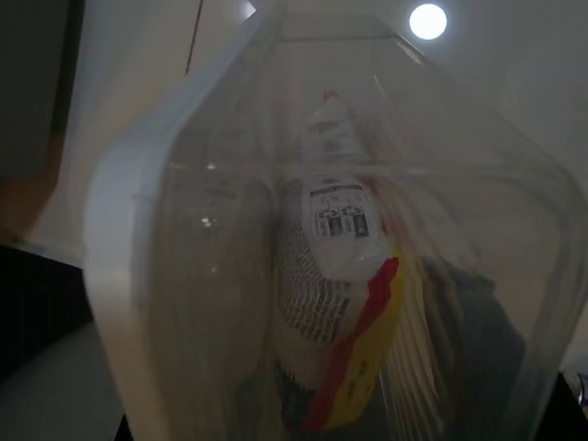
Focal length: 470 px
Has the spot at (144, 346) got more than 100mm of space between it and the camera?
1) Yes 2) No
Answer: 2
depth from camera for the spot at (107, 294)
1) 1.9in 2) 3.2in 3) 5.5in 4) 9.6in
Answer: 2
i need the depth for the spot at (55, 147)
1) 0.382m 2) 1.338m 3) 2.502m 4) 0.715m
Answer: 4
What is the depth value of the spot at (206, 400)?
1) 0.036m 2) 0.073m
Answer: 2
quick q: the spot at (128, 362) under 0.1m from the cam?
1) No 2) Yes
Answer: 2
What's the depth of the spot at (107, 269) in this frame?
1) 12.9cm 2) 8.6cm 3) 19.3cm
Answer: 2
